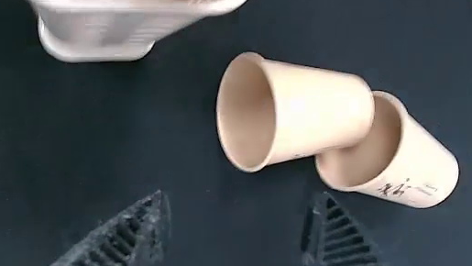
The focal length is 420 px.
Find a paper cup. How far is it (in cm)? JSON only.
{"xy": [282, 112], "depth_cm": 24.1}
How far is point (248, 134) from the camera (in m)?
0.292
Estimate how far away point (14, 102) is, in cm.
25.9
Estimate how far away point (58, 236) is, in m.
0.276
